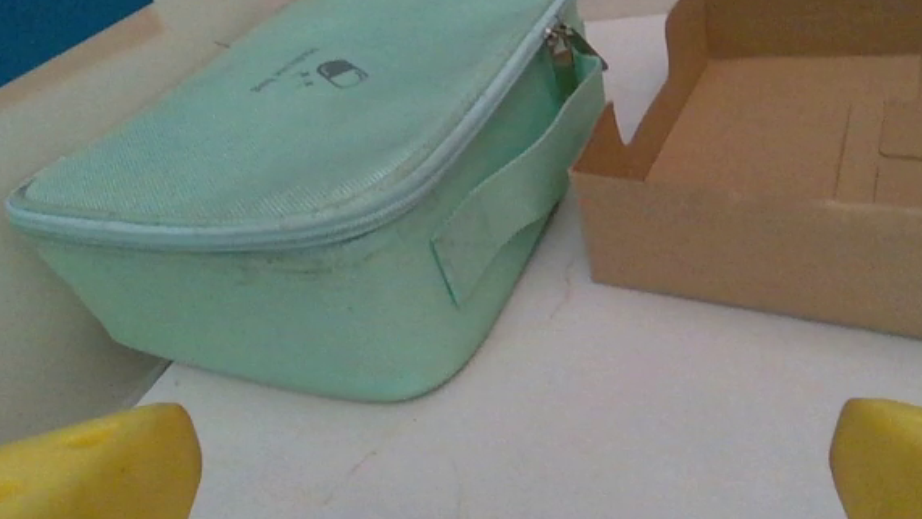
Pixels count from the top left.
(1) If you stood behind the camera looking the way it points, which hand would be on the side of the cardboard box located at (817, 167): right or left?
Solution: right
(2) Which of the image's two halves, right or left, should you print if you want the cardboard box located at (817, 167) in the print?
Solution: right
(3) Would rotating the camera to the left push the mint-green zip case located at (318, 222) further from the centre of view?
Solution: no
